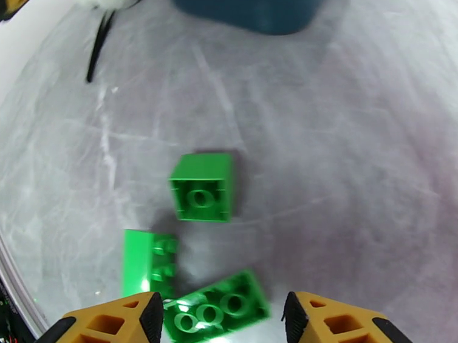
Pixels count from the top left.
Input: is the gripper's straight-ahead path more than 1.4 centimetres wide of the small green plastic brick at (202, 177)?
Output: Yes.
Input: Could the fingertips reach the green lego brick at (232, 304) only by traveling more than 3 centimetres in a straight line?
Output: Yes.
